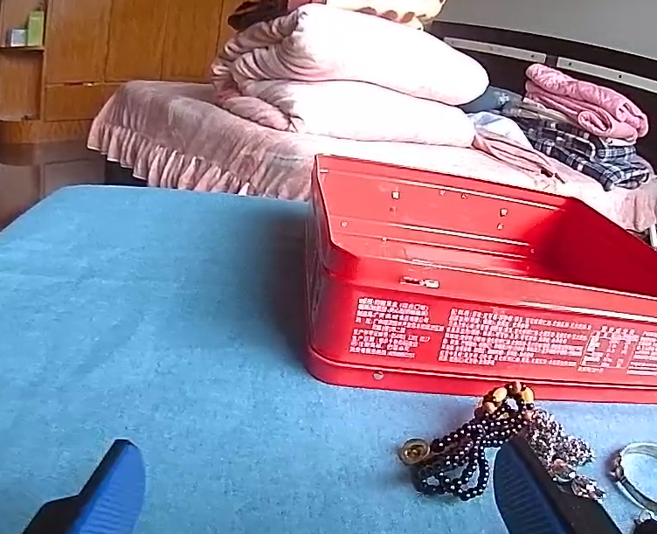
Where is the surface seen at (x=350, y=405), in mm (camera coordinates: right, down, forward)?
(10, 63, 241)

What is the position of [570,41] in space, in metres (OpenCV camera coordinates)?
(1.311, -1.238, 2.520)

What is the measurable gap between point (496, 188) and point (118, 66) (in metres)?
3.232

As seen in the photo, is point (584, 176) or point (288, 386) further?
point (584, 176)

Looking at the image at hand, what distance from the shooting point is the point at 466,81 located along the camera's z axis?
1432mm

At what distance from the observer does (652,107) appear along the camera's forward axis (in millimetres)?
2195

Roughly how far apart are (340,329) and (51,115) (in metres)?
3.344

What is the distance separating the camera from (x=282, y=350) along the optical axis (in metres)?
0.276

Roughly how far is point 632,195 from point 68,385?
2078mm

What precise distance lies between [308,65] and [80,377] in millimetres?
1073

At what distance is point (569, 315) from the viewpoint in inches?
9.74

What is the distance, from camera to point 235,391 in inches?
9.36

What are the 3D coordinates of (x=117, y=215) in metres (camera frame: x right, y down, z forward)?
(-0.177, -0.045, 0.427)

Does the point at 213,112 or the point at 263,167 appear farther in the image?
the point at 213,112

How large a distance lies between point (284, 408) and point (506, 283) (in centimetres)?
11.6

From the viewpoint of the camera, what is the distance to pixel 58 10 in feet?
8.830

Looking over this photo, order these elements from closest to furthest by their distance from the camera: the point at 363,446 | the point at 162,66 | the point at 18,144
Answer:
the point at 363,446, the point at 18,144, the point at 162,66

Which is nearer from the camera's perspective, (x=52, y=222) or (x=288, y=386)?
(x=288, y=386)

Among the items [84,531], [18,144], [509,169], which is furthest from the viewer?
[18,144]

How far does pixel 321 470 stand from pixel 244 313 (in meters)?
0.129

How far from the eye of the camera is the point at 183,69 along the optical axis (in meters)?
3.322

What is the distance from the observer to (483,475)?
19.6 cm

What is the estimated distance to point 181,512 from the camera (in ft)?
0.547
